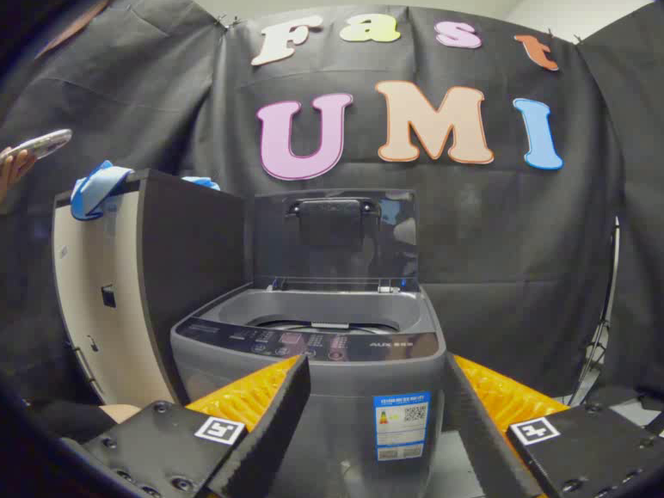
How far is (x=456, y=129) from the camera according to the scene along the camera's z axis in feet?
2.184

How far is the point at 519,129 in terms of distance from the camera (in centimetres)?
64.3

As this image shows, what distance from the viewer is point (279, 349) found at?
0.304 m

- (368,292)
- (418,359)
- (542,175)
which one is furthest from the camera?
(542,175)

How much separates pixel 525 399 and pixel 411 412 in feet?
0.784

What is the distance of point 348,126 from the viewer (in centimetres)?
72.6

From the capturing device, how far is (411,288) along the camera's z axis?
0.551 metres

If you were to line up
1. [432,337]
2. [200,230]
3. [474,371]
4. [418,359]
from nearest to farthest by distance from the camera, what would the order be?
1. [474,371]
2. [418,359]
3. [432,337]
4. [200,230]

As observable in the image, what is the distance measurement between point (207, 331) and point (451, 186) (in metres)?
0.683

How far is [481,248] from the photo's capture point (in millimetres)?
692

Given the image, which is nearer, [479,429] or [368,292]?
[479,429]

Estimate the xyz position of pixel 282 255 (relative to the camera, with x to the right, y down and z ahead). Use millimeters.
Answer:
(-107, 17, 602)

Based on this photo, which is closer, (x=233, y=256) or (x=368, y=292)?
(x=368, y=292)

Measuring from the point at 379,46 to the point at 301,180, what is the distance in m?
0.604

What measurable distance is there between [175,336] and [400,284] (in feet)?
1.408

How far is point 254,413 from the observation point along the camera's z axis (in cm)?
8.9

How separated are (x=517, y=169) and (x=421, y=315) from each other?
2.001 ft

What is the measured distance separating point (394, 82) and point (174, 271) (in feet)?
2.567

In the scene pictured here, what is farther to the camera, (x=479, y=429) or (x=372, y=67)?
(x=372, y=67)

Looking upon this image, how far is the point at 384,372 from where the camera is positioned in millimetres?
265

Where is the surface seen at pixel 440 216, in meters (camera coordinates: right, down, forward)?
(0.287, -0.101, 0.706)

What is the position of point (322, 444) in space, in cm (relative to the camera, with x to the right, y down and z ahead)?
(-2.8, 28.3, 27.7)

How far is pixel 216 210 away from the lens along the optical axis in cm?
50.3
